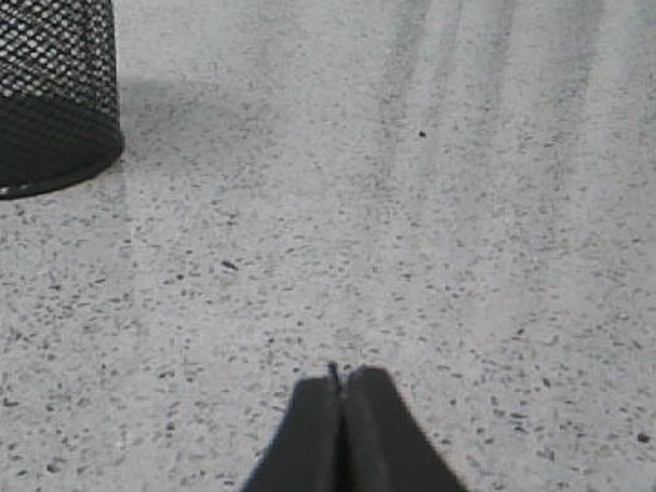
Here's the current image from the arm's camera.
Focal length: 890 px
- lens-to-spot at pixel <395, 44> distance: 17.7 in
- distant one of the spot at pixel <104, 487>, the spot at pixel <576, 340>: The spot at pixel <576, 340>
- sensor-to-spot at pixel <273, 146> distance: 13.6 in
